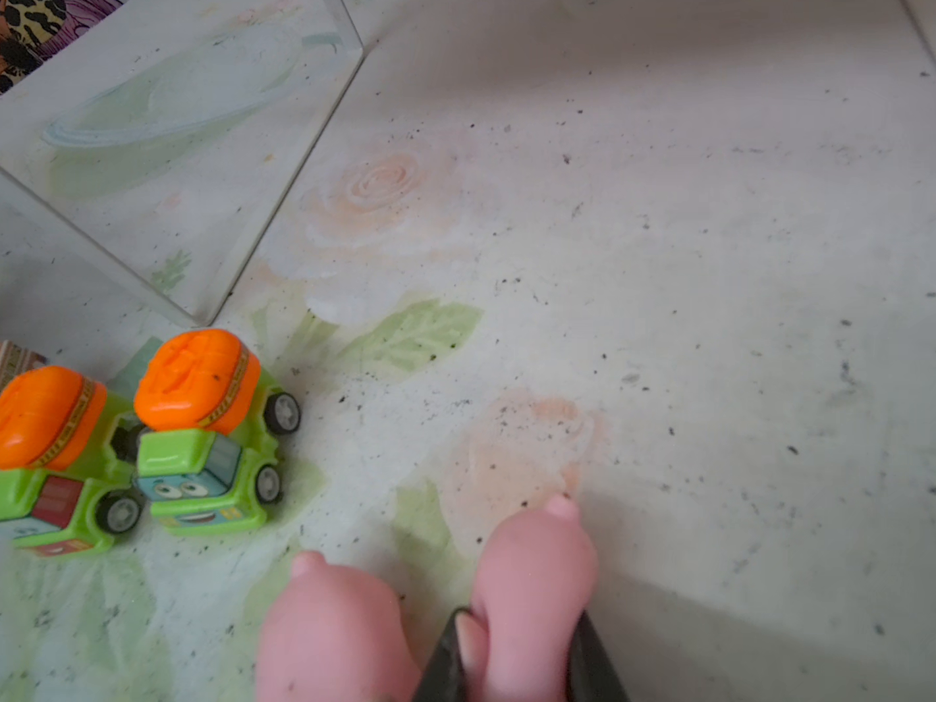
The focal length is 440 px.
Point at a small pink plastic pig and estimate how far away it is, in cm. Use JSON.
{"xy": [338, 674], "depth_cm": 8.7}
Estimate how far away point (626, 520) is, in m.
0.110
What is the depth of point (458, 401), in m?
0.138
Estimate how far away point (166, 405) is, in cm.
11.7
